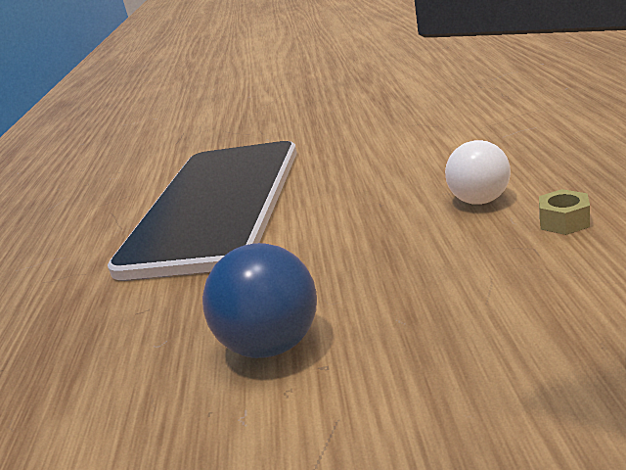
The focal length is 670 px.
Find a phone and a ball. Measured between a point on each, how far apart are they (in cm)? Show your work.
Phone: pixel (206, 212), depth ~ 34.1 cm
Ball: pixel (477, 172), depth ~ 29.4 cm
Offset across the image ~ 12.7 cm
Depth offset = 34.1 - 29.4 = 4.7 cm
Total distance = sqrt(offset across the image**2 + depth offset**2) = sqrt(12.7**2 + 4.7**2) = 13.5 cm
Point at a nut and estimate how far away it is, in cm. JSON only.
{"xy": [564, 216], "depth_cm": 26.9}
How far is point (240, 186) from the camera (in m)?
0.365
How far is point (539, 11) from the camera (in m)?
0.126
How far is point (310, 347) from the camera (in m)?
0.239
